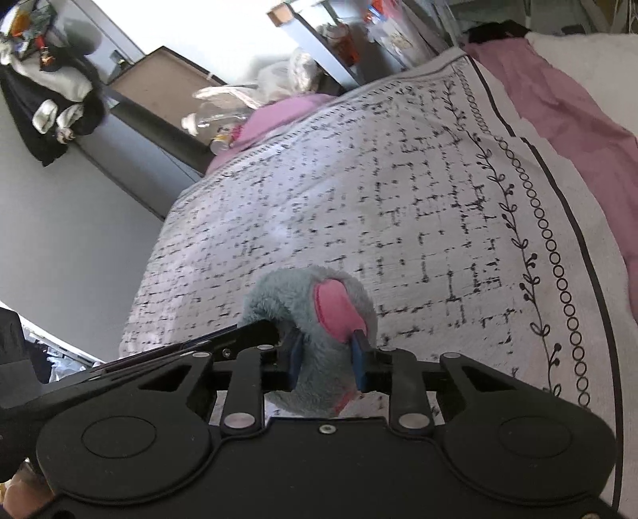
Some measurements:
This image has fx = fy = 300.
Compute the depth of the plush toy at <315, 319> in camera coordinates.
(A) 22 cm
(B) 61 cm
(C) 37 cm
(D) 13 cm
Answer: D
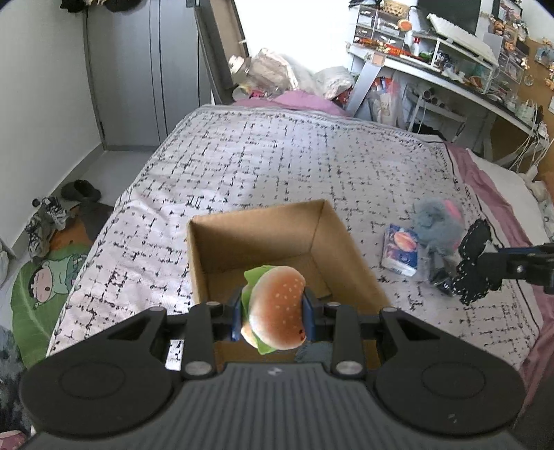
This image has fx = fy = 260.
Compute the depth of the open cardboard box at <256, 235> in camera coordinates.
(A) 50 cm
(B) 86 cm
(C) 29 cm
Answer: C
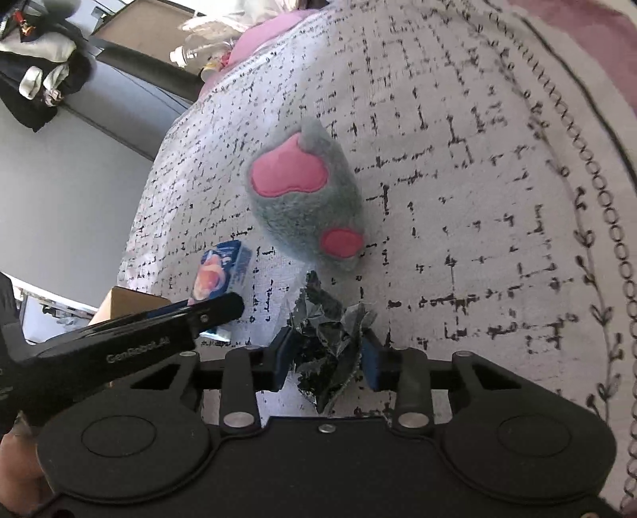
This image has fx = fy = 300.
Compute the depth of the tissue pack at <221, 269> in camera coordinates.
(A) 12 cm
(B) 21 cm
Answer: B
